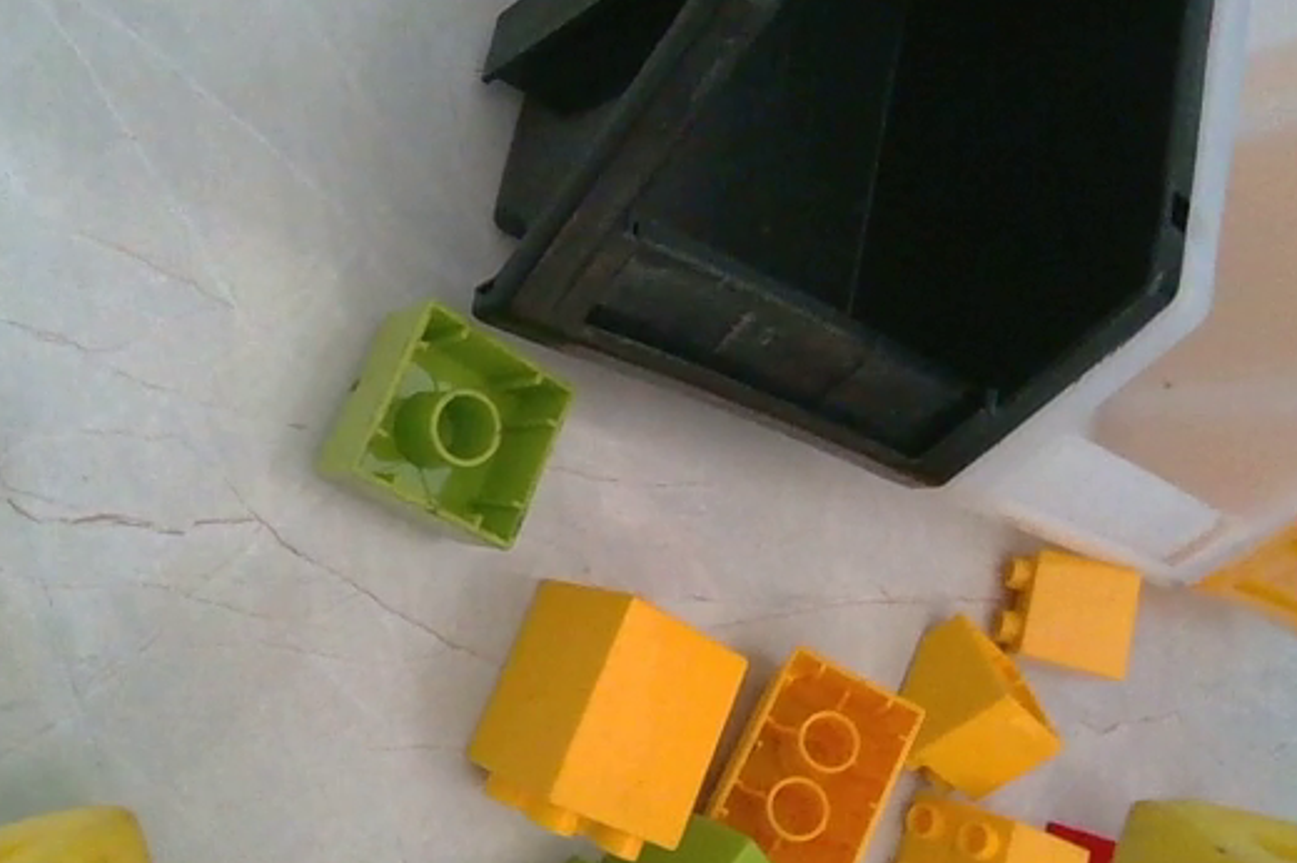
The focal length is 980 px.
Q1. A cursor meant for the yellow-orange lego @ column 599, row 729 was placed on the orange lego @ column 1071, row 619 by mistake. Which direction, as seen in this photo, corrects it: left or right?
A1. left

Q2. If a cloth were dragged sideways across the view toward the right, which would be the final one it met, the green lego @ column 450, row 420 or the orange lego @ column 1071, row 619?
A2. the orange lego

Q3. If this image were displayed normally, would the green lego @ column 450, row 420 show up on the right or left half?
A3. left

